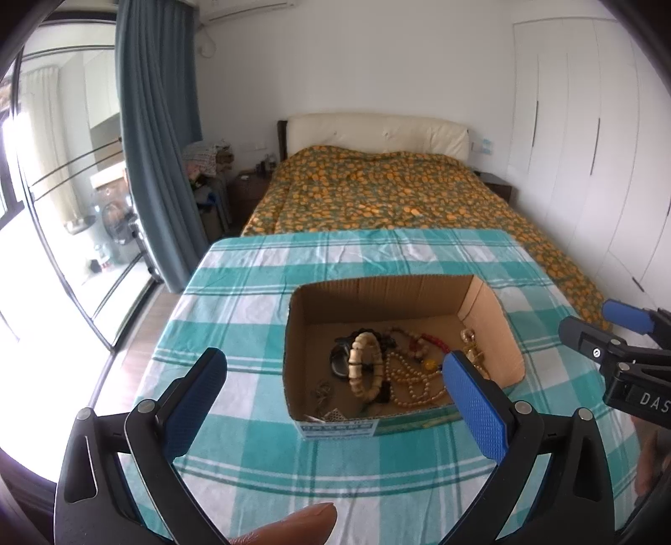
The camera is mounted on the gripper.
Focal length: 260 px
Determine whether the checked cloth at x=260, y=457 or the point at x=274, y=210 is closer to the camera.
=> The closer one is the checked cloth at x=260, y=457.
Which one is closer to the lens, the point at x=516, y=117 or the point at x=150, y=199, in this image?
=> The point at x=150, y=199 is nearer the lens.
Need depth of the point at x=396, y=294 from the camera. Use millimetres.
=> It's about 392mm away.
How far would I have to move to get from the point at x=547, y=310 to the checked cloth at x=260, y=457 in a straight line, in millimetres?
=> Approximately 589mm.
